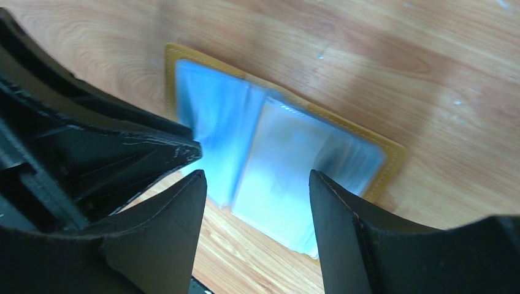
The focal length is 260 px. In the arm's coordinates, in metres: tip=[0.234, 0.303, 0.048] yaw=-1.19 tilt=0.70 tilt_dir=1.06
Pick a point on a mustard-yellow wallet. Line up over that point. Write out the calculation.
Mustard-yellow wallet: pixel (270, 137)
Going straight down, the gripper lands at: (266, 161)
Error right in the picture ≈ 0.002 m
Error up in the picture ≈ 0.016 m
Picture right, in the arm's axes = (cos(yaw), sin(yaw)) = (cos(-1.19), sin(-1.19)) = (0.372, -0.928)
Picture up, in the arm's axes = (-sin(yaw), cos(yaw)) = (0.928, 0.372)
Move = error right · picture right + error up · picture up = 0.002 · (0.372, -0.928) + 0.016 · (0.928, 0.372) = (0.016, 0.004) m
Target = tip + move = (0.234, 0.303) + (0.016, 0.004) = (0.250, 0.307) m
Distance to move = √(0.016² + 0.004²) = 0.016 m
Lined up before the move (within 0.02 m)? 0.016 < 0.02, so yes
